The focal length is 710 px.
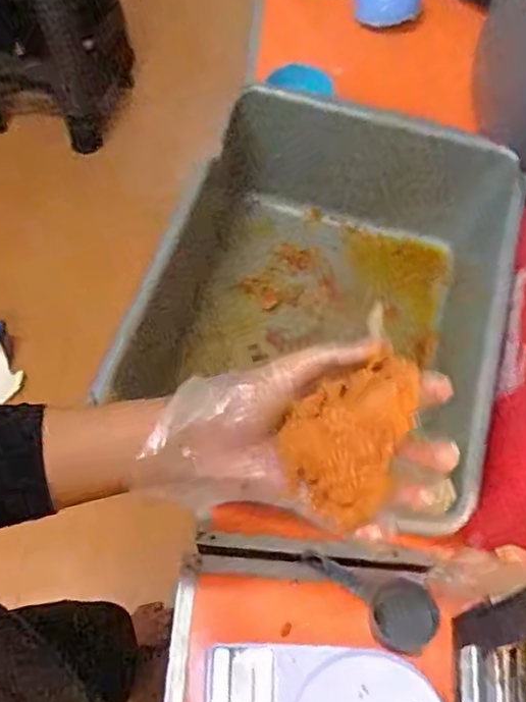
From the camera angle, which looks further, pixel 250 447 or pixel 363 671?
pixel 363 671

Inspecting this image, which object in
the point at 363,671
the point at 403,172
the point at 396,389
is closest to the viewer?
the point at 396,389

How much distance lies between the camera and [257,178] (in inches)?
35.52

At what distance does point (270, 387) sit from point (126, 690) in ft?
1.157

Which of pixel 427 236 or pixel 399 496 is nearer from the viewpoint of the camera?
pixel 399 496

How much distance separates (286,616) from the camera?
657 millimetres

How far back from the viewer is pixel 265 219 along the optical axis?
94.2 centimetres

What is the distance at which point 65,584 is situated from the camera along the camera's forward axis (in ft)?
2.045

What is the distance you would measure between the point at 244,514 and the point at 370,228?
399 millimetres

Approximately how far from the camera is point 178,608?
64.2 centimetres

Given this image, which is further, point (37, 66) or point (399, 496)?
point (37, 66)

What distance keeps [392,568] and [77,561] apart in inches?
12.04

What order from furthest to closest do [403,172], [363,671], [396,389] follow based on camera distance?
[403,172] > [363,671] > [396,389]

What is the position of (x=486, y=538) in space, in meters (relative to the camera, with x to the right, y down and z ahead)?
(0.202, 0.171, 0.638)

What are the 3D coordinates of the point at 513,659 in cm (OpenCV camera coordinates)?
(19.1, 23.6, 52.8)

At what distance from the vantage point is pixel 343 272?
36.81 inches

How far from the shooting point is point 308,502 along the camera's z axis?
45.7cm

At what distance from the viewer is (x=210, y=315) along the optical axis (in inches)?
35.49

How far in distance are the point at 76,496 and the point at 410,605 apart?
0.349 meters

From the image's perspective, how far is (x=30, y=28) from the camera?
73.12 inches

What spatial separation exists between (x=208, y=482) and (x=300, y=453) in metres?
0.068

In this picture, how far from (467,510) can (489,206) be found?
1.305ft

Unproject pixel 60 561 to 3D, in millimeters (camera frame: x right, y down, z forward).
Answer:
(-187, 195, 624)
